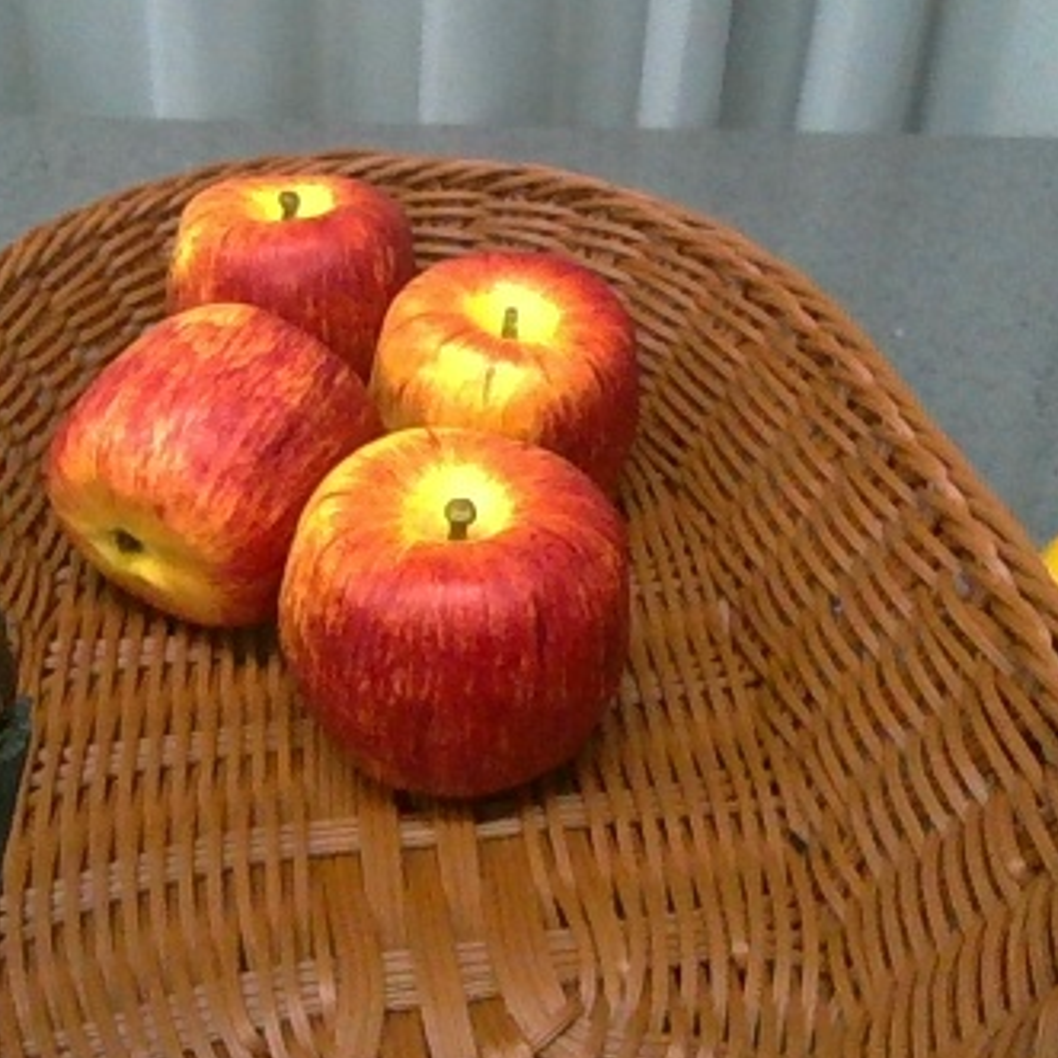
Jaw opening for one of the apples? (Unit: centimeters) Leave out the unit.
6.7

